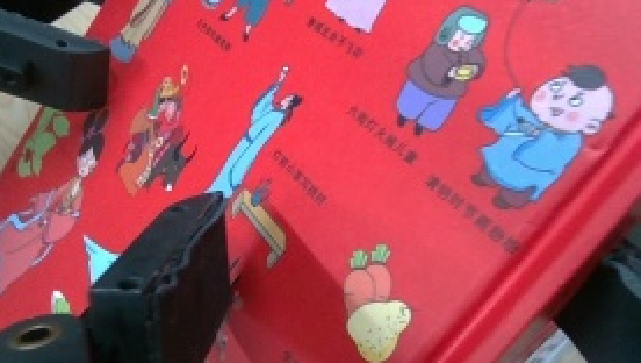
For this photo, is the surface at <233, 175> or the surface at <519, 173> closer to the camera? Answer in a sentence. The surface at <519, 173> is closer.
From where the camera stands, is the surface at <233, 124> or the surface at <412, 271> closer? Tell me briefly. Should be the surface at <412, 271>.
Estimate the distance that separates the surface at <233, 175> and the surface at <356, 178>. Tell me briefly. Looks like 3.3 cm.
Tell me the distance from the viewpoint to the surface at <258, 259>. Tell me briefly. Around 9.1 cm.
